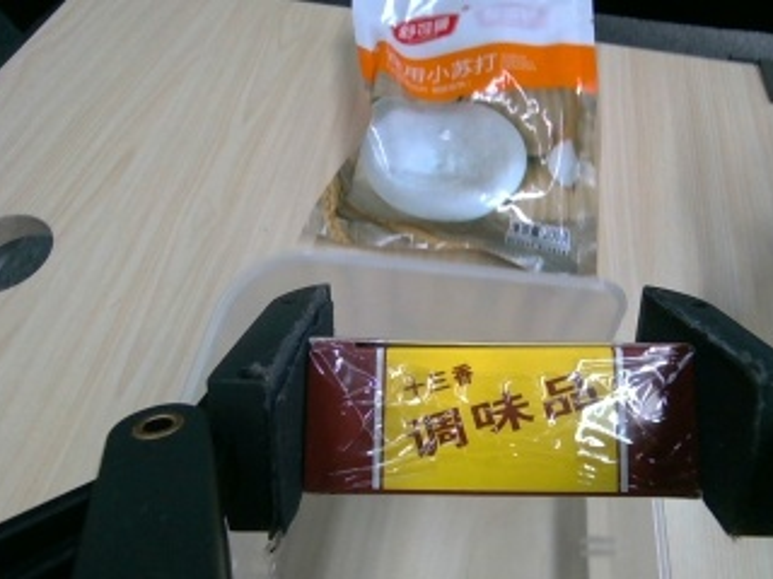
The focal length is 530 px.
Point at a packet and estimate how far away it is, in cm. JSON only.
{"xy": [467, 179], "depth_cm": 27.2}
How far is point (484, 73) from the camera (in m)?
0.309
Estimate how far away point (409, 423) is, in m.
0.079
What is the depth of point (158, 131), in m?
0.322
